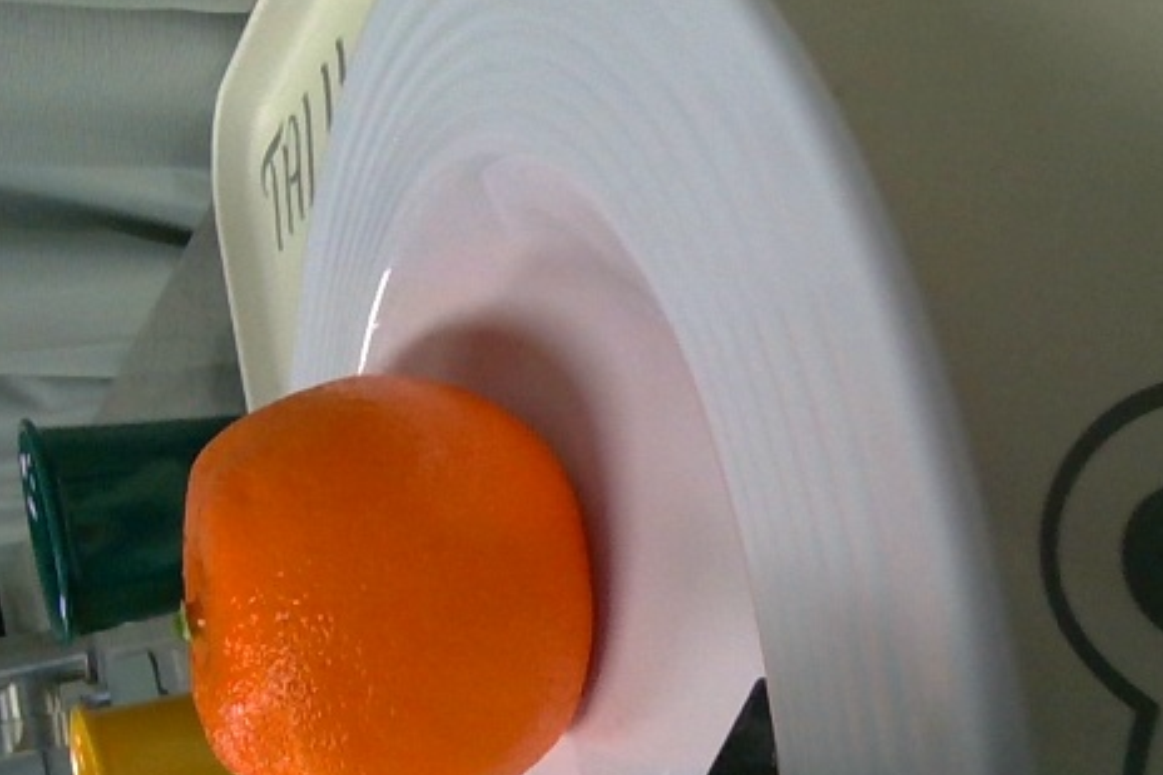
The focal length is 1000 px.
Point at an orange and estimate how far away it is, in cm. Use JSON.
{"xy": [389, 583], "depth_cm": 13.7}
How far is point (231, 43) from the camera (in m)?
0.268
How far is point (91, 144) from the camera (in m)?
0.299
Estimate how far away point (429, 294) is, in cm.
17.9
